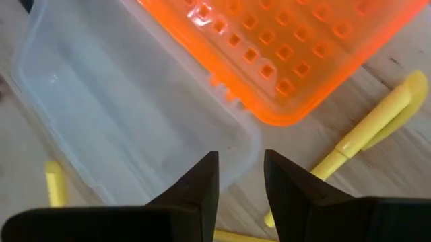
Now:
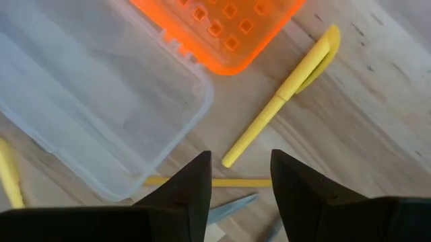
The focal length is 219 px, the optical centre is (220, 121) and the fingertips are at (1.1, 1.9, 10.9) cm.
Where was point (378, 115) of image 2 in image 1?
out of view
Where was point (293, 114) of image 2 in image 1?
[356, 173]
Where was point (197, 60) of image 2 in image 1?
[245, 107]
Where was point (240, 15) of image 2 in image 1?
[296, 57]
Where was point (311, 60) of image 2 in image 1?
[385, 111]
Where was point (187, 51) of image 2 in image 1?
[234, 97]
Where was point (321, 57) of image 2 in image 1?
[399, 109]
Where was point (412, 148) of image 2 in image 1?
out of view
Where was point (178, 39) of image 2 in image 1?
[225, 84]
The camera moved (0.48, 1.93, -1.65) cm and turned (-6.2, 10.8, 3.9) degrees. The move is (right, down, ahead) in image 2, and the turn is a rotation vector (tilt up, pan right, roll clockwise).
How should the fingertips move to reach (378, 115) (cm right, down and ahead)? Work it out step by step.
Match in image 1: out of view, so can't triangulate
Estimated depth ≈ 17.0 cm
Right of the camera ≈ 12.5 cm
Down from the camera ≈ -0.5 cm
Offset = (right, down, depth) - fingertips = (12.5, -0.5, 17.0) - (1.1, 1.9, 10.9) = (11.4, -2.4, 6.1) cm
If I closed now, would that point be between the fingertips? no
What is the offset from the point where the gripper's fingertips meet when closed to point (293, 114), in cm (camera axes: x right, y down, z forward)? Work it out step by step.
Match in image 1: (356, 173)
Lens distortion: small
Without the rotation = (356, 173) rotated by (6.2, -10.8, -3.9) degrees = (305, 138)
Parallax in y = 138 - 114 = 24 px
Pixels from centre = 138 - 121 = 17 px
Depth = (focal length * move down - pixels from centre * move ahead) / parallax = (219 * 1.93 - 17 * (-1.65)) / 24 = (422.67 - (-28.05)) / 24 = 450.72 / 24 = 18.8 cm
Right of the camera = (x - centre x) * depth / focal length = (293 - 220) * 18.8 / 219 = 6.3 cm
Down from the camera = (y - centre y) * depth / focal length = (114 - 121) * 18.8 / 219 = -0.6 cm
Offset = (right, down, depth) - fingertips = (6.3, -0.6, 18.8) - (1.1, 1.9, 10.9) = (5.2, -2.5, 7.9) cm
If I closed now, would that point be between the fingertips? no
